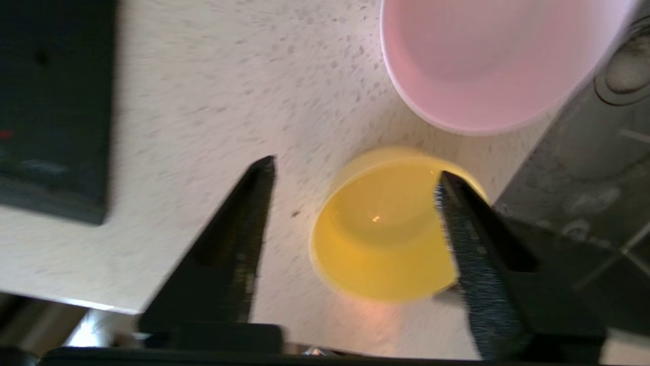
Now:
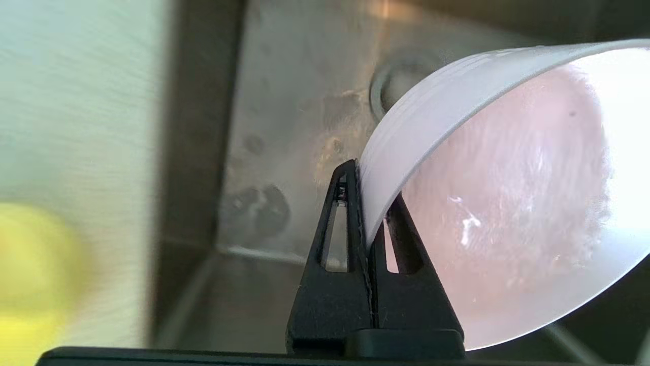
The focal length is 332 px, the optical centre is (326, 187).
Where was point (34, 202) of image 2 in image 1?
[440, 142]
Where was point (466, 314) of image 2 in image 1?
out of view
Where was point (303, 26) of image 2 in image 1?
out of view
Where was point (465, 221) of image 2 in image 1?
out of view
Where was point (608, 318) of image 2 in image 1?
out of view
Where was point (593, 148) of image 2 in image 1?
out of view
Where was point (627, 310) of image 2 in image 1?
out of view
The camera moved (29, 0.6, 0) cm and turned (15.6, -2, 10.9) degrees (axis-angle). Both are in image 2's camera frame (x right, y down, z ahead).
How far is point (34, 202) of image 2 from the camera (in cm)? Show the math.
Same point in image 1: (440, 142)
Lens distortion: small
Corrected for the turn = (440, 142) rotated by (-15.6, 2, -10.9) degrees = (450, 210)
Parallax in x = 450 - 34 = 416 px
Pixels from centre = 450 - 326 = 124 px
Depth = (focal length * move right - pixels from centre * move ahead) / parallax = (332 * 29 - 124 * 0) / 416 = (9628 - 0) / 416 = 9628 / 416 = 23.1 cm
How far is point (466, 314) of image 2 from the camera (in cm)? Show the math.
Same point in image 1: out of view, so can't triangulate
Depth by eye ~ 16.6 cm
